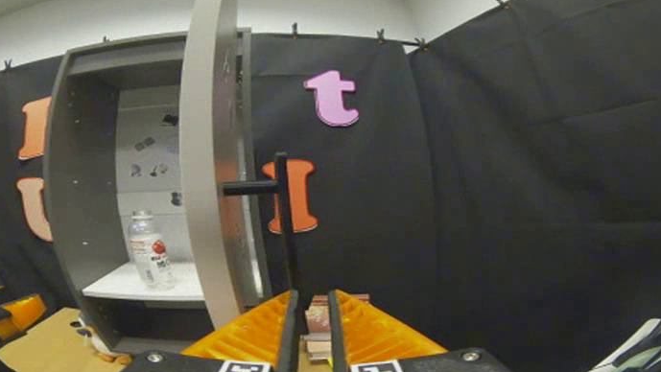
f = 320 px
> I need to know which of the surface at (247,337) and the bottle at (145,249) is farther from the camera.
bottle at (145,249)
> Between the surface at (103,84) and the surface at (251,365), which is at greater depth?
surface at (103,84)
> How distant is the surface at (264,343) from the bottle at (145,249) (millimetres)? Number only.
341
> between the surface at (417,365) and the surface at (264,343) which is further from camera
surface at (264,343)
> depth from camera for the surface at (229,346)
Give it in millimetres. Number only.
82
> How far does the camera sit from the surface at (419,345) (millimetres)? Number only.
83
